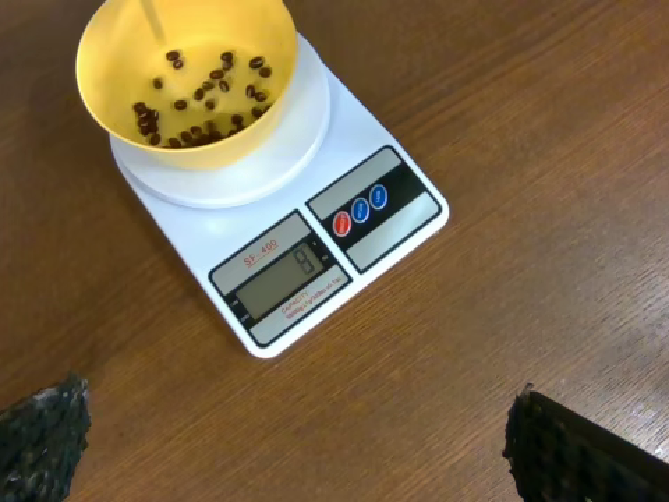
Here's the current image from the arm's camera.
Input: how far away is the spot at 101,236 from the camera in this shot
Output: The estimated depth of the spot at 101,236 from the camera is 0.292m.
Input: whether the spot at 10,371 is farther from the viewer than the spot at 639,222
Output: Nope
Input: For this image, is the spot at 28,336 less than 0.4m away from the camera?
Output: Yep
Input: camera to the spot at 319,148 distance pls
Output: The camera depth at the spot at 319,148 is 0.289m.
Input: How far away does the spot at 520,395 sit from the point where this was shot?
Output: The camera's distance to the spot at 520,395 comes out to 0.272m.
Input: Could you tell me how far apart the spot at 319,148 and the spot at 520,395 really are?
Output: The Euclidean distance from the spot at 319,148 to the spot at 520,395 measures 0.192m.
Input: From this vantage point, how far off is the spot at 331,412?
Output: The camera is separated from the spot at 331,412 by 0.265m.
